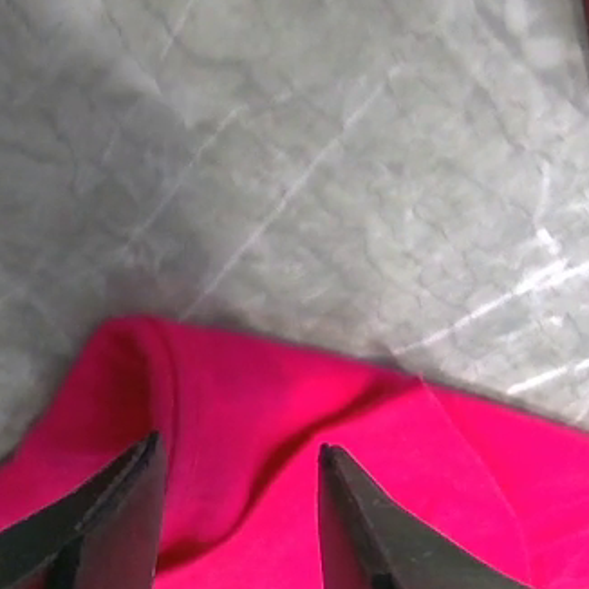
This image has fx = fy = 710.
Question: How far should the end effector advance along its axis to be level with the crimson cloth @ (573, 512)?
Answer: 6.6 cm.

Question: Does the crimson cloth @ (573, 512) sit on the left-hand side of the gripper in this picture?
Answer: no

